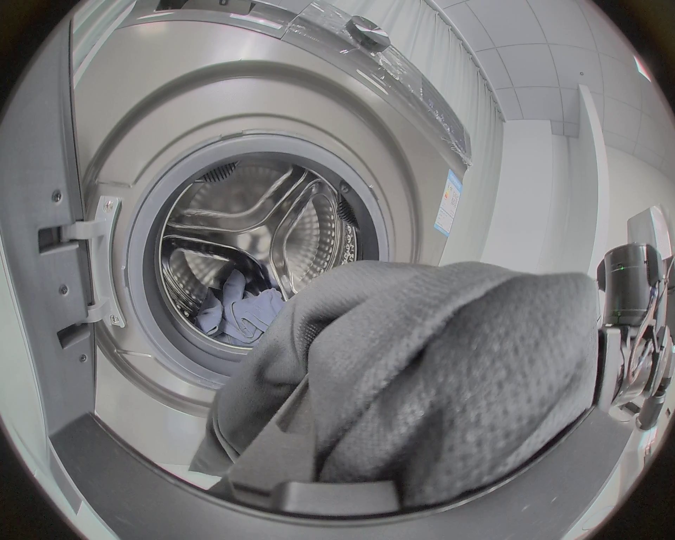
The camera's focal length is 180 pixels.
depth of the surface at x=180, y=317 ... 201 millimetres
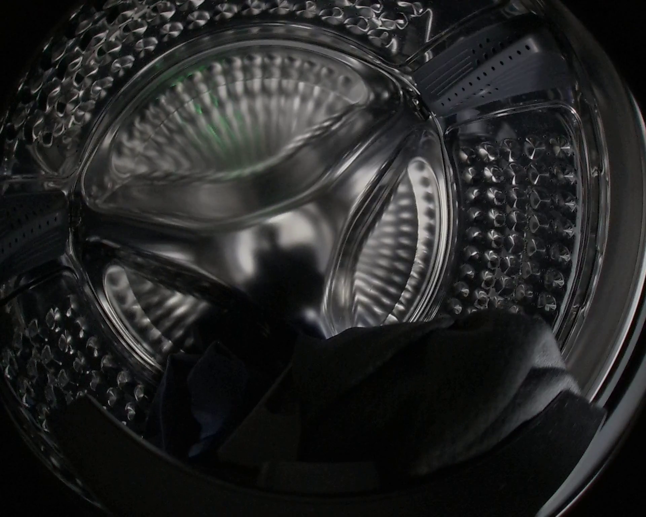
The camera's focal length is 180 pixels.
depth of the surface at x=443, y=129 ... 172 millimetres
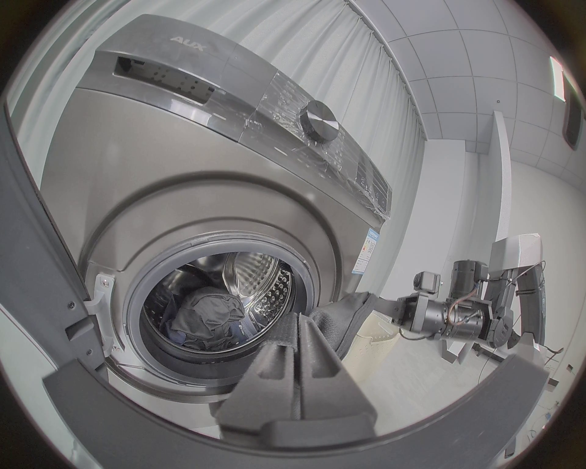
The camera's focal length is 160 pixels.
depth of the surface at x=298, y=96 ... 167 millimetres
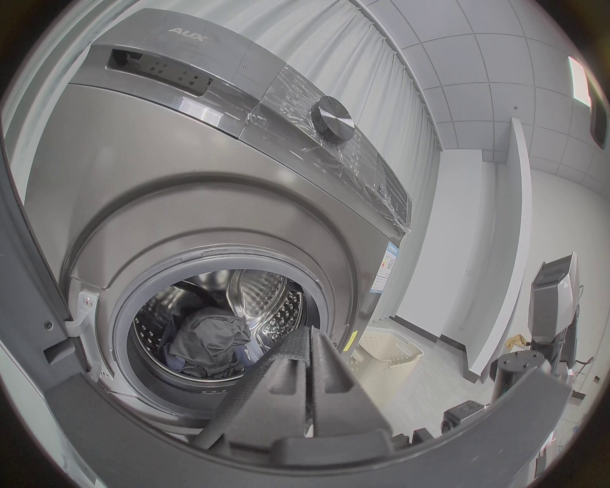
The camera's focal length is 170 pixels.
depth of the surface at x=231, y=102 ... 110 millimetres
